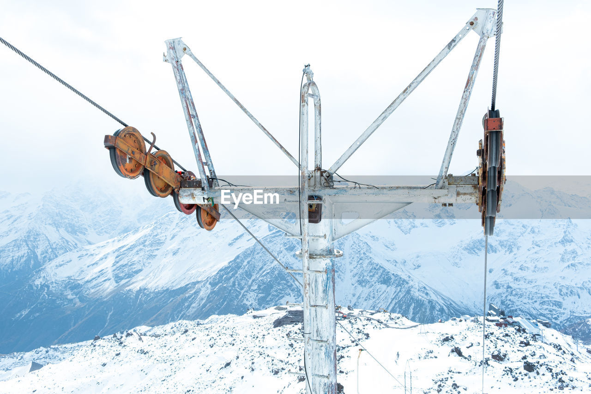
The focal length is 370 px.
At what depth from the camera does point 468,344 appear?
27.7 meters

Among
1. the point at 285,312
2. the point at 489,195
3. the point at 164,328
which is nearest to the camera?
the point at 489,195

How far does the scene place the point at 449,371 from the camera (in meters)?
22.7

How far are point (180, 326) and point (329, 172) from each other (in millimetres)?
55732

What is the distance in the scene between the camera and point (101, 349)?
45.9 metres

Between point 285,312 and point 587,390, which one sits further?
point 285,312

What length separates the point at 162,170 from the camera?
6.61 m

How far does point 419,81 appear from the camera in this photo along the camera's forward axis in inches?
245

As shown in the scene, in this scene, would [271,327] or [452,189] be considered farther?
[271,327]

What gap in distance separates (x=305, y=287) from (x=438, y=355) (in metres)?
23.9

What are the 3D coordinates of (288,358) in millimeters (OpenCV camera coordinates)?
(-490, 11028, 25578)

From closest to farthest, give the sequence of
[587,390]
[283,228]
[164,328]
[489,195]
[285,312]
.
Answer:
[489,195], [283,228], [587,390], [285,312], [164,328]

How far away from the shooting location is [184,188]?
7.13 m

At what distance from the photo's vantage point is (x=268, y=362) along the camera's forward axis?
25.2 metres

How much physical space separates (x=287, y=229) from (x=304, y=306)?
1407mm

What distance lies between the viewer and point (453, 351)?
2642 cm

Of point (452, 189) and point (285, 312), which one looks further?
point (285, 312)

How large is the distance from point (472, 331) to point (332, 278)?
29.7 meters

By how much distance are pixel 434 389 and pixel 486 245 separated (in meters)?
17.5

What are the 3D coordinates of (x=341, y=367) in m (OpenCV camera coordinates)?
(2.81, 10.43, 22.88)

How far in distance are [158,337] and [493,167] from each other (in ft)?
153

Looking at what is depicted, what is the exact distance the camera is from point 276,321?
40.5 m

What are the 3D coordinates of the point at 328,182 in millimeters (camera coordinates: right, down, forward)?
(586, -258, 6730)
